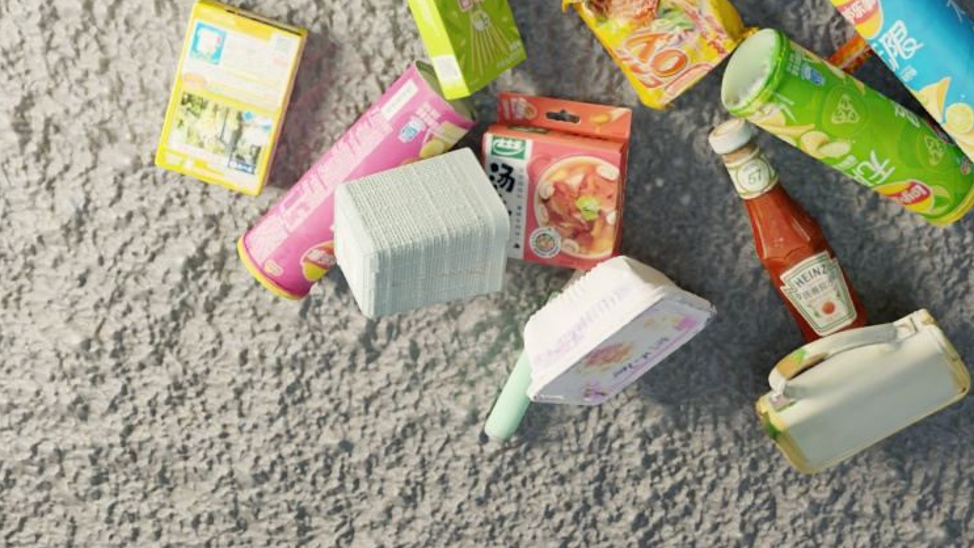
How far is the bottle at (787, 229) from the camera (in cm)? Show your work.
Opposite edges: (722, 122), (839, 331)
Real span across the line of sight: about 19.6 cm
Span in the image = sqrt((839 - 722)^2 + (331 - 122)^2) = 240 px
Focal length: about 1200 px
Depth = focal length * real span / span in the image = 1200 * 19.6 / 240 = 98.0 cm
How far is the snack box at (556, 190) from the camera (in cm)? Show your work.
Opposite edges: (555, 98), (556, 266)
Real span across the line of sight: about 13.5 cm
Span in the image = sqrt((556 - 555)^2 + (266 - 98)^2) = 168 px
Depth = focal length * real span / span in the image = 1200 * 13.5 / 168 = 96.4 cm
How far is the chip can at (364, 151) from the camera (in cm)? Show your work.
Opposite edges: (441, 93), (256, 280)
Real span across the line of sight: about 20.9 cm
Span in the image = sqrt((441 - 256)^2 + (280 - 93)^2) = 263 px
Depth = focal length * real span / span in the image = 1200 * 20.9 / 263 = 95.4 cm
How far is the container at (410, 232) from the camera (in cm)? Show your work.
Opposite edges: (334, 256), (507, 212)
Real span across the line of sight: about 13.5 cm
Span in the image = sqrt((507 - 334)^2 + (256 - 212)^2) = 179 px
Depth = focal length * real span / span in the image = 1200 * 13.5 / 179 = 90.5 cm
